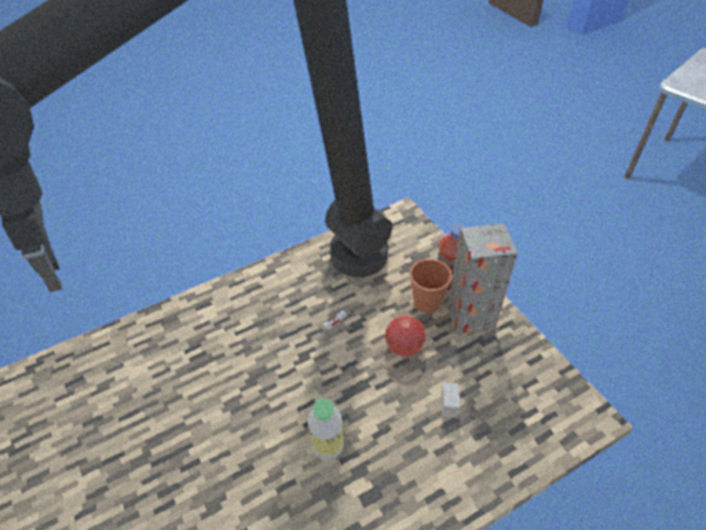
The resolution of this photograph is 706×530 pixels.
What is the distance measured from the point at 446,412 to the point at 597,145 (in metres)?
2.174

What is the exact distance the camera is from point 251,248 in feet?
7.489

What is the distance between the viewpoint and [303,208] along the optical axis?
2.434 meters

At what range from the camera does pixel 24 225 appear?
0.613 metres

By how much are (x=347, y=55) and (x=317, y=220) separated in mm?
1607

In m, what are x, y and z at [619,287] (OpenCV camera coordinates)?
(0.994, 0.082, 2.116)

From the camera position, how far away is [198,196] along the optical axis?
8.212 ft

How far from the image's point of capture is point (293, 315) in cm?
108.7

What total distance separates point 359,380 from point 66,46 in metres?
0.688

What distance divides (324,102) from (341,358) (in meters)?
0.457

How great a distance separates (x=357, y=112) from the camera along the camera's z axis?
0.867 meters

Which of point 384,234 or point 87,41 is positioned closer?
point 87,41

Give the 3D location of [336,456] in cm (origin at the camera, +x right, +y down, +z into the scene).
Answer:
(-2.7, 30.7, 90.2)

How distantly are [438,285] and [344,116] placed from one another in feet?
1.317

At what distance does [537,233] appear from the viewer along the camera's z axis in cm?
230.6

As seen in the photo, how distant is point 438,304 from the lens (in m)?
1.070

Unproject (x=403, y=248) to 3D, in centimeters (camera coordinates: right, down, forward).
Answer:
(10.9, -3.5, 119.9)

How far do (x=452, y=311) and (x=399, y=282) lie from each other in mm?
128

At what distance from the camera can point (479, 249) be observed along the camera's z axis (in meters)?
0.903
